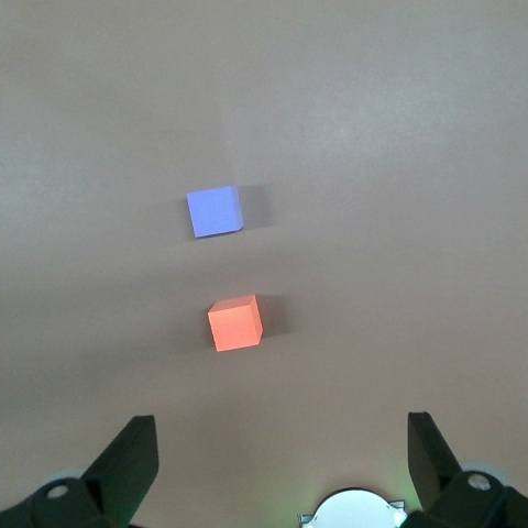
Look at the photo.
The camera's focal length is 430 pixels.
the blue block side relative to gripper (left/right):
left
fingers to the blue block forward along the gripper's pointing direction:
16.6 inches
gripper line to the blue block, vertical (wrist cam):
3.3 inches up
